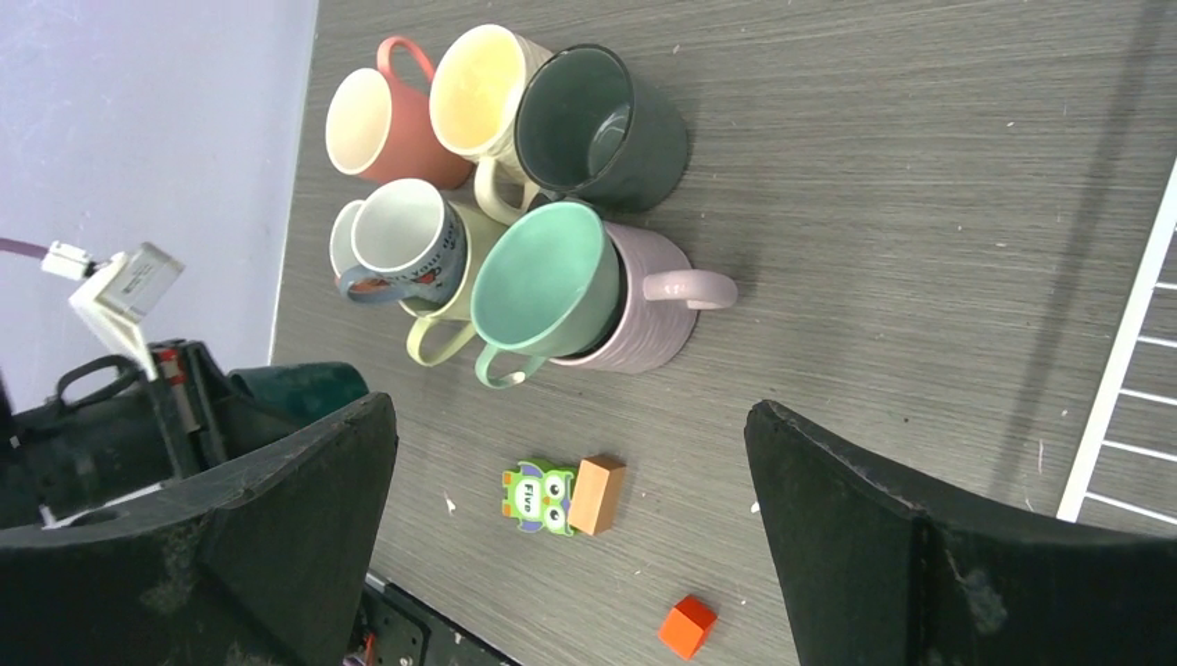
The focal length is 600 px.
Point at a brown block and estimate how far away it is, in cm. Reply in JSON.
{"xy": [603, 472], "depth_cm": 42.2}
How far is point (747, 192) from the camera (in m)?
0.394
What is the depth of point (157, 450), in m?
0.332
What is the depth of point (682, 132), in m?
0.407
